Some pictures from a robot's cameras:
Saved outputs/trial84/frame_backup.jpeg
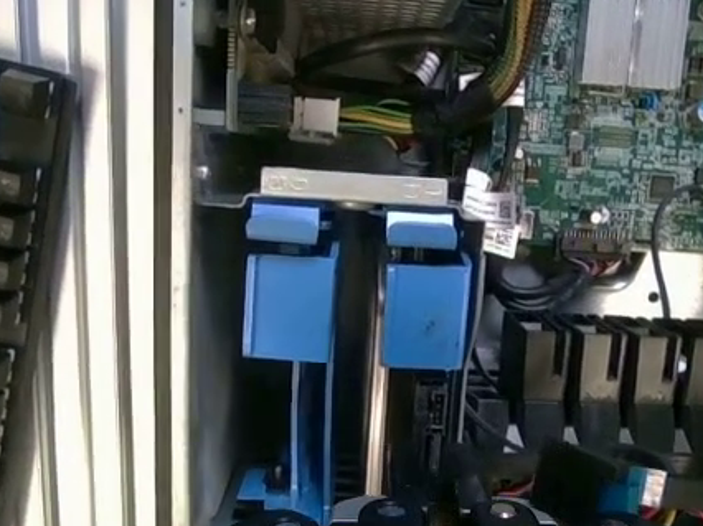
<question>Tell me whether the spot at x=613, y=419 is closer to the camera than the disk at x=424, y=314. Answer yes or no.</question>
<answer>No.</answer>
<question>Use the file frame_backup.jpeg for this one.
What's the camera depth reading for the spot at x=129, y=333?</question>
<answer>The camera is 0.327 m from the spot at x=129, y=333.</answer>
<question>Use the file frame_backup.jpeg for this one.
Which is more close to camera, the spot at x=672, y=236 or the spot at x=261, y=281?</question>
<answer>The closer one is the spot at x=261, y=281.</answer>
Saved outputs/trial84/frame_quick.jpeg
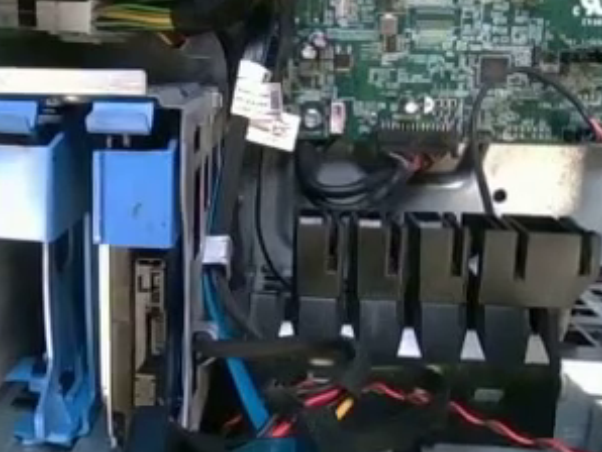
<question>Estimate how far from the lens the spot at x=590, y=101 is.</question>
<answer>About 0.341 m.</answer>
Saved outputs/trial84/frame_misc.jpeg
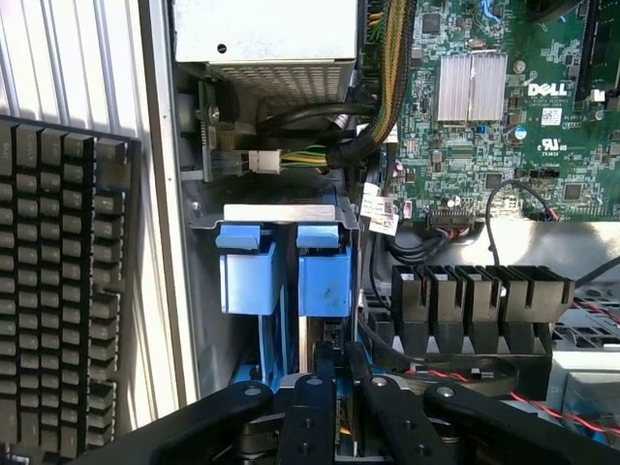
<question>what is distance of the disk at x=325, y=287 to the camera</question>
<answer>Somewhere near 0.159 m.</answer>
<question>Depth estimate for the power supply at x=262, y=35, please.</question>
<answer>Estimated at 0.129 m.</answer>
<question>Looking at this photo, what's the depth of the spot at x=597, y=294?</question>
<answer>Around 0.301 m.</answer>
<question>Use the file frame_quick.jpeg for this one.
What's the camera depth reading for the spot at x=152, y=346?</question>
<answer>0.225 m, roughly.</answer>
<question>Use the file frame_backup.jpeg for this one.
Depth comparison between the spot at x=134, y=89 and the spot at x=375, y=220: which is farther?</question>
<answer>Looks like the spot at x=134, y=89.</answer>
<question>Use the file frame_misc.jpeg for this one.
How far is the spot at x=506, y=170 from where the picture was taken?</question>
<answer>About 0.277 m from the camera.</answer>
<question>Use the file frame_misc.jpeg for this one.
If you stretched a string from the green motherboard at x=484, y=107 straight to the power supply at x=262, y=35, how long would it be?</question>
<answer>Best guess: 0.189 m.</answer>
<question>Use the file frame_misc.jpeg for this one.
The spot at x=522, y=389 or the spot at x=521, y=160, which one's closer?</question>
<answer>I'd say the spot at x=522, y=389.</answer>
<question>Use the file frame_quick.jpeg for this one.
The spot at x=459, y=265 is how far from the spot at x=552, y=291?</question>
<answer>About 0.031 m, straight-line.</answer>
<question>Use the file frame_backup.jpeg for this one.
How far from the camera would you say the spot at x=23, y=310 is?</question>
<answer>Roughly 0.305 m.</answer>
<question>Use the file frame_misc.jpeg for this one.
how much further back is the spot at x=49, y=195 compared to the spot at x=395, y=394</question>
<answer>The spot at x=49, y=195 is 0.186 m farther back.</answer>
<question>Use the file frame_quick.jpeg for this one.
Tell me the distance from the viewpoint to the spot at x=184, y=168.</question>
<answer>The spot at x=184, y=168 sits about 0.214 m away.</answer>
